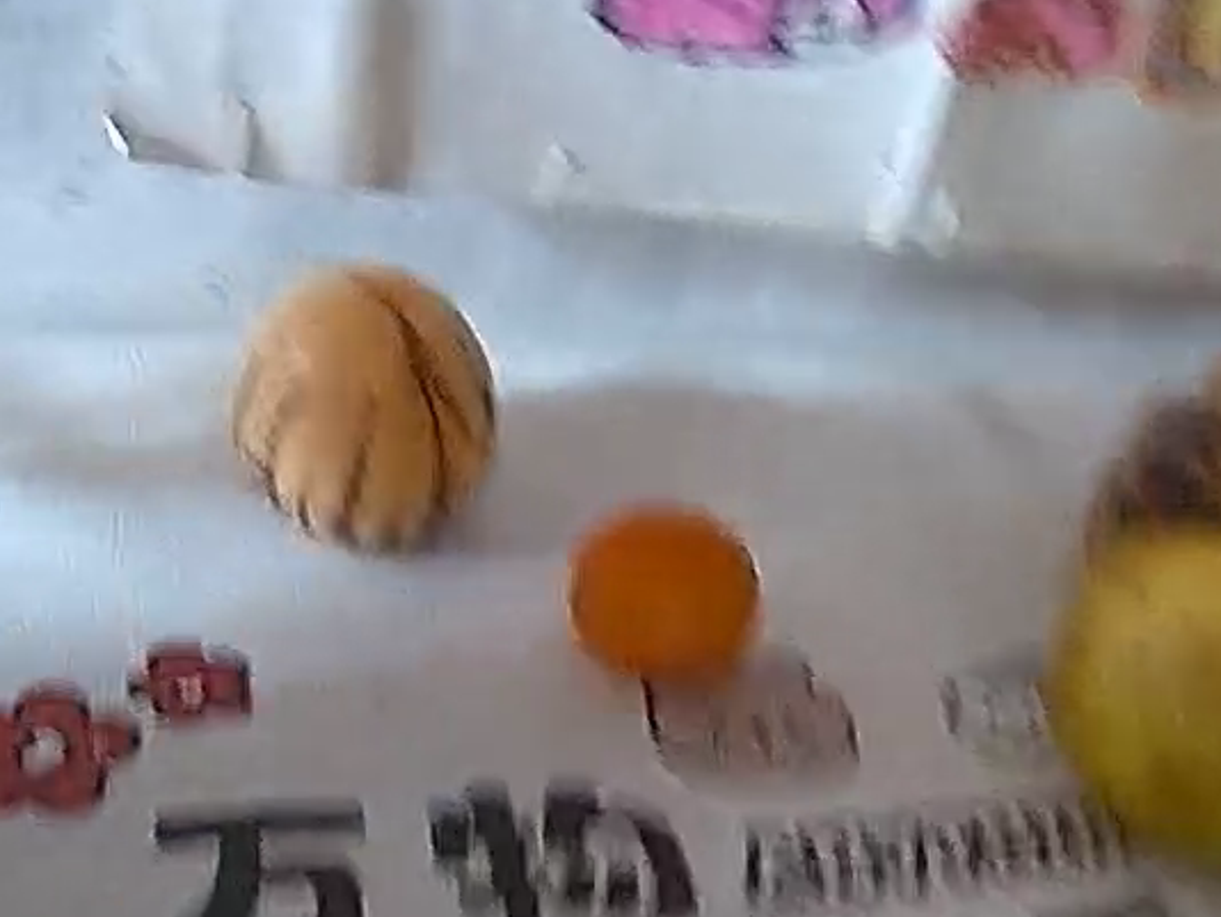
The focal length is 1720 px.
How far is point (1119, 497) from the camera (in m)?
0.34
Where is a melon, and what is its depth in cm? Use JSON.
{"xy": [369, 410], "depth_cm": 29.9}
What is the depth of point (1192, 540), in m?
0.29
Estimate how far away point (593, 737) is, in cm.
29.8
